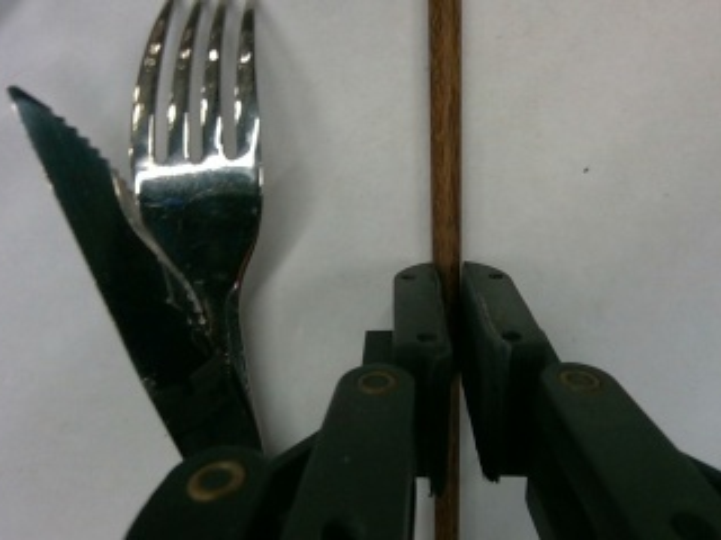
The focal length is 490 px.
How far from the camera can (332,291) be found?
0.113 m

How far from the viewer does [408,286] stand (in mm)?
89

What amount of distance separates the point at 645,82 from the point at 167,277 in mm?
113

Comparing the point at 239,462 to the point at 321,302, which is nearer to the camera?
the point at 239,462

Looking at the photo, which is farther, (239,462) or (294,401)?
(294,401)

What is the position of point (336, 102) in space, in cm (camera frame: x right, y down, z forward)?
(-0.5, -3.8, 11.1)

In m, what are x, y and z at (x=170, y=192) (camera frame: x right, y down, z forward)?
(-0.037, -0.015, 0.099)

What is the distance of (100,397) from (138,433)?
0.039ft

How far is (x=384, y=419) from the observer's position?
6.0 cm

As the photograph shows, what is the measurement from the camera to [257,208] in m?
0.098

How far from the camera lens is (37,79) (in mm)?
114

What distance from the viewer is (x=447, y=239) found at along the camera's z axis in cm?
10.6

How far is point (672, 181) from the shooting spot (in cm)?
10.7

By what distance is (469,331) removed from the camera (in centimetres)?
8.4

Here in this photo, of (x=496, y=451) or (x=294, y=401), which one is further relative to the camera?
(x=294, y=401)

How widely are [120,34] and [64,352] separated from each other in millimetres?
72

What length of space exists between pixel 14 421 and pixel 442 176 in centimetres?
11.2

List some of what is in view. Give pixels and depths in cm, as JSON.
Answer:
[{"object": "brown chopstick", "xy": [444, 136], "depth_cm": 10.8}, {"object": "serrated knife", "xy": [88, 212], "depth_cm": 9.9}, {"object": "fork", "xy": [201, 169], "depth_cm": 9.9}]
